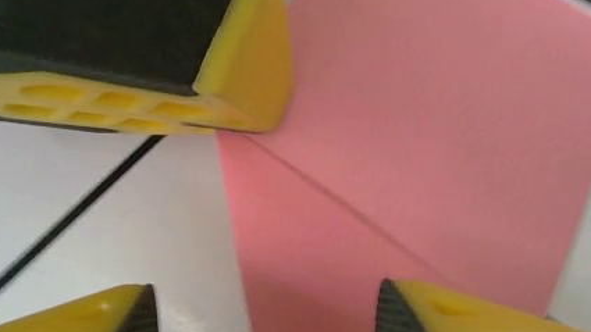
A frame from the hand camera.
> Along the viewing direction, how far away is the paper located at 434,152? (Unit: centimetres) Digits only.
15.9
> Horizontal alignment with the paper located at 434,152 requires moving which way, left or right?
right
